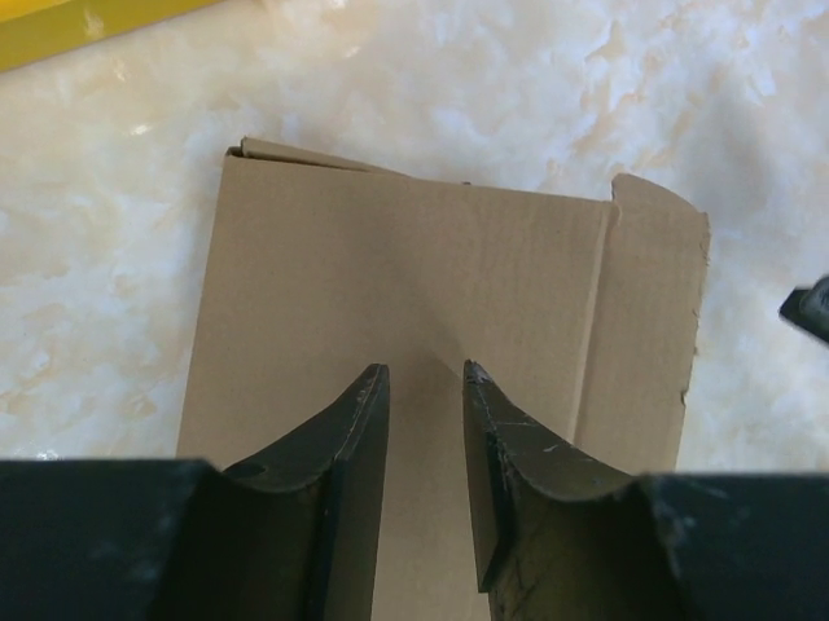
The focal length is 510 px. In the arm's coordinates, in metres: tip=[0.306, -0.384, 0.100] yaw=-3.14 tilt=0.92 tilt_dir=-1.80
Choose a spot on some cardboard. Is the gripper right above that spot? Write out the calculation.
Cardboard: pixel (346, 265)
Spot straight below the gripper: (411, 371)
Offset right in the image ≈ -0.019 m
Offset up in the image ≈ 0.034 m
Image right, in the arm's axes = (cos(yaw), sin(yaw)) = (cos(-3.14), sin(-3.14)) = (-1.000, -0.002)
Image up, in the arm's axes = (-sin(yaw), cos(yaw)) = (0.002, -1.000)
Move = offset right * image right + offset up * image up = -0.019 * (-1.000, -0.002) + 0.034 * (0.002, -1.000) = (0.019, -0.034) m
Goal = tip + move = (0.306, -0.384) + (0.019, -0.034) = (0.325, -0.418) m
Length of the move = sqrt(0.019^2 + (-0.034)^2) = 0.039 m
Lined up (within 0.02 m)? 0.039 >= 0.02, so no
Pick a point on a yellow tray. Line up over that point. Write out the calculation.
Yellow tray: pixel (39, 29)
Spot straight below the gripper: (411, 371)
Offset right in the image ≈ -0.119 m
Offset up in the image ≈ 0.114 m
Image right, in the arm's axes = (cos(yaw), sin(yaw)) = (cos(-3.14), sin(-3.14)) = (-1.000, -0.002)
Image up, in the arm's axes = (-sin(yaw), cos(yaw)) = (0.002, -1.000)
Move = offset right * image right + offset up * image up = -0.119 * (-1.000, -0.002) + 0.114 * (0.002, -1.000) = (0.119, -0.114) m
Goal = tip + move = (0.306, -0.384) + (0.119, -0.114) = (0.425, -0.498) m
Length of the move = sqrt(0.119^2 + (-0.114)^2) = 0.165 m
Lined up before moving (within 0.02 m)? 0.165 >= 0.02, so no
